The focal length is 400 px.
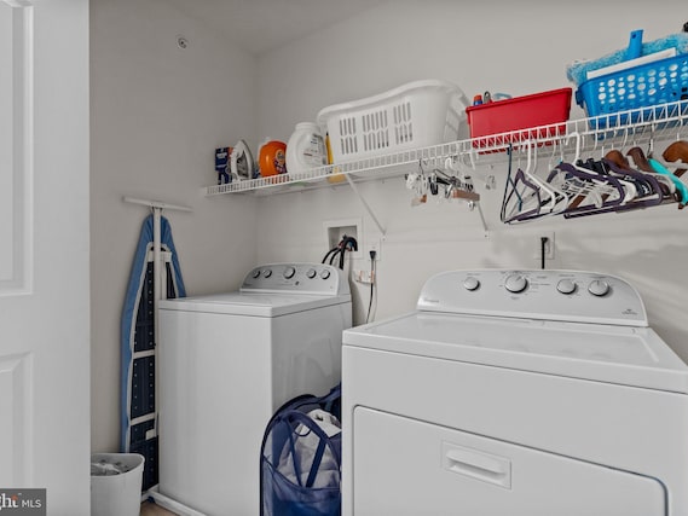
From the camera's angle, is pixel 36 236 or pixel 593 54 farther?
pixel 593 54

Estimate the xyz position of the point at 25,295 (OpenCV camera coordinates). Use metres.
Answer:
(-0.94, 0.11, 1.19)

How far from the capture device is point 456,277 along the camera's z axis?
5.44 feet

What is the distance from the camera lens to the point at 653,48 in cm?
116

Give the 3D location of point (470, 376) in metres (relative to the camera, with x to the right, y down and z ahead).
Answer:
(0.32, 0.30, 1.00)

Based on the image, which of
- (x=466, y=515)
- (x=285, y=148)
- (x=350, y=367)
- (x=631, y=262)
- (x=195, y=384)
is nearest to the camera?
(x=466, y=515)

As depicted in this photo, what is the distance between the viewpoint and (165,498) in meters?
1.87

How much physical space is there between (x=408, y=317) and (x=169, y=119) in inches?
64.0

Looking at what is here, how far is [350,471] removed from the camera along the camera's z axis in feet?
3.98

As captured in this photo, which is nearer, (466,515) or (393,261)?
(466,515)

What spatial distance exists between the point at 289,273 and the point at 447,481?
1.36 meters

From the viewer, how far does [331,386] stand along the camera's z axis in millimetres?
1895

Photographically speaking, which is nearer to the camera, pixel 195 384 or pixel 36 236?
pixel 36 236

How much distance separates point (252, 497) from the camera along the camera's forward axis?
1.60 m

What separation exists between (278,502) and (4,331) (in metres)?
1.03

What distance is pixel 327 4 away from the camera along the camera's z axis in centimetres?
206

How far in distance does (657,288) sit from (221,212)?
83.5 inches

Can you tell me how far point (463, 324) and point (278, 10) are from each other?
74.3 inches

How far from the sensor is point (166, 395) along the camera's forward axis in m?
1.89

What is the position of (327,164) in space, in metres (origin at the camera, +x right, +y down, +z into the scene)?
(-0.08, -0.45, 1.93)

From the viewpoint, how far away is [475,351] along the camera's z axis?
100 cm

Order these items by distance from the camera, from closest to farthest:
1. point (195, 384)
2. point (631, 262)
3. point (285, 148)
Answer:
point (631, 262) < point (195, 384) < point (285, 148)

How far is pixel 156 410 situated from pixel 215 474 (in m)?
0.50
